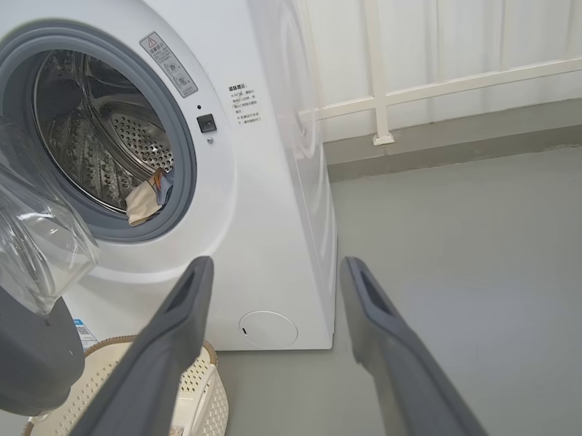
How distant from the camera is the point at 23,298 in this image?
11.10 inches

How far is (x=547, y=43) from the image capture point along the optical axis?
1012mm

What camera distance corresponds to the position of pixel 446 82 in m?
1.08

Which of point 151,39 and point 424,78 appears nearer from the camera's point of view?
point 151,39

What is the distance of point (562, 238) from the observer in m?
0.73

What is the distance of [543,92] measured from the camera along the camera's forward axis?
1.13 meters

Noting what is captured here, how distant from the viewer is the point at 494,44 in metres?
1.03

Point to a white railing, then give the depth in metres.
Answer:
(447, 86), 1.076 metres

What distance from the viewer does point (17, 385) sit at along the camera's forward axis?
0.23m

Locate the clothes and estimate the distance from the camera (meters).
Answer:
[148,195], 0.594 meters

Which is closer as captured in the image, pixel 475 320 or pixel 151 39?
pixel 151 39

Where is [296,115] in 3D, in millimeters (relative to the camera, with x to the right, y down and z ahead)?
(8, -152, 494)

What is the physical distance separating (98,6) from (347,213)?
789 millimetres

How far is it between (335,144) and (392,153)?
214mm

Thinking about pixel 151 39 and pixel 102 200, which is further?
pixel 102 200

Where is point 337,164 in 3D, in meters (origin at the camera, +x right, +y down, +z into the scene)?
(0.152, -0.176, 1.122)

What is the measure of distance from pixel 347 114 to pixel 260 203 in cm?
79.4

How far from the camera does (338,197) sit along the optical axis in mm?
1096

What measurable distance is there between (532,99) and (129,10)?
4.165 ft
